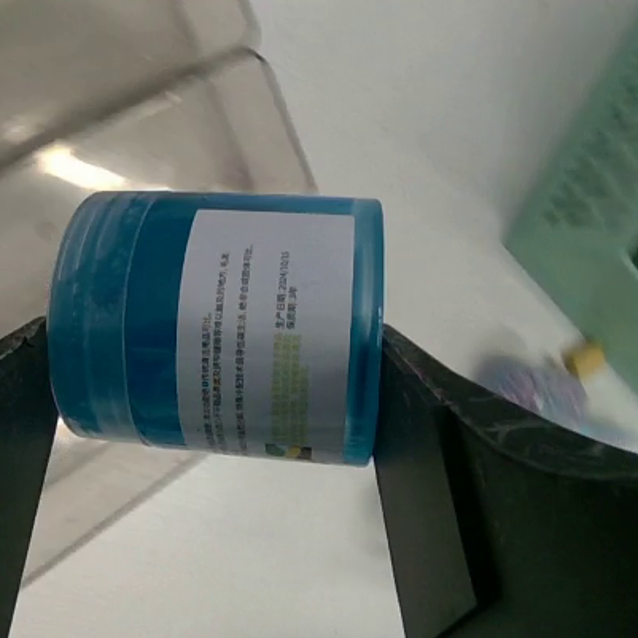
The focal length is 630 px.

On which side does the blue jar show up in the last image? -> left
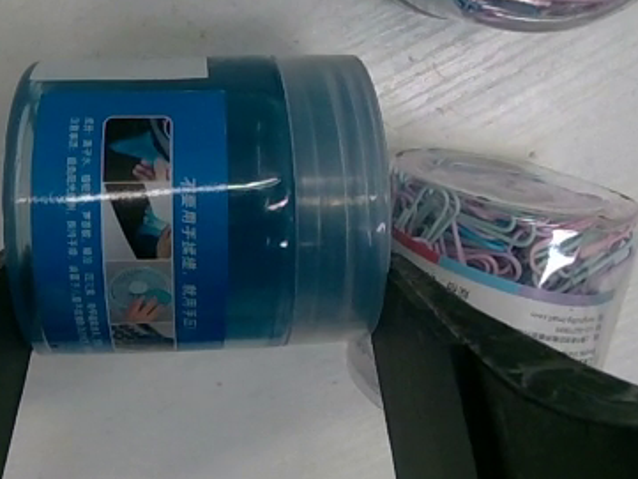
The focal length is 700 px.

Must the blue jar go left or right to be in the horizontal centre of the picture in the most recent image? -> right
